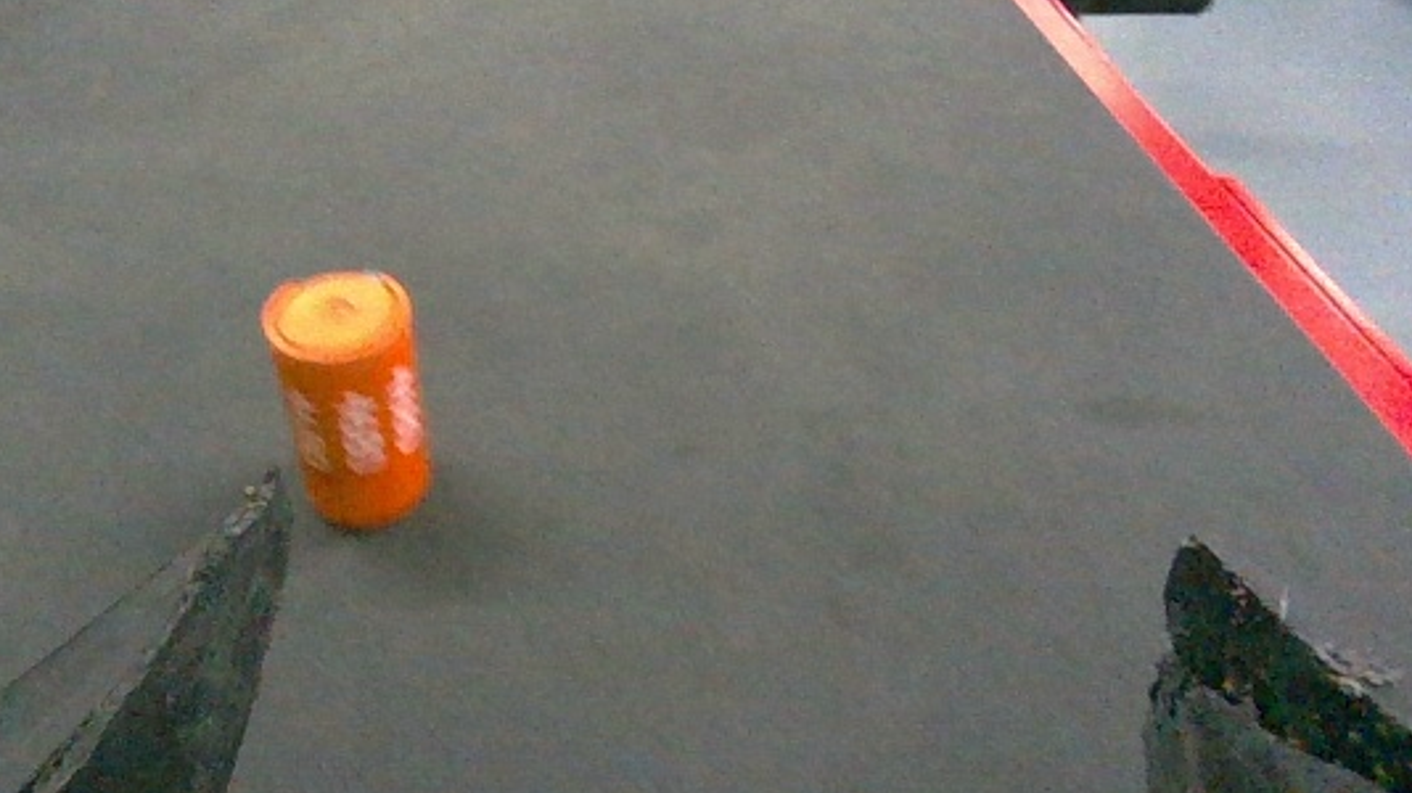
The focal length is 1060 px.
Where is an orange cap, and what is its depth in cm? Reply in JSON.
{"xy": [347, 400], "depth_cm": 32.7}
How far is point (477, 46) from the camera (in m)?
0.706
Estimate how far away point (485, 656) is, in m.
0.329
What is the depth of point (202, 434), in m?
0.401
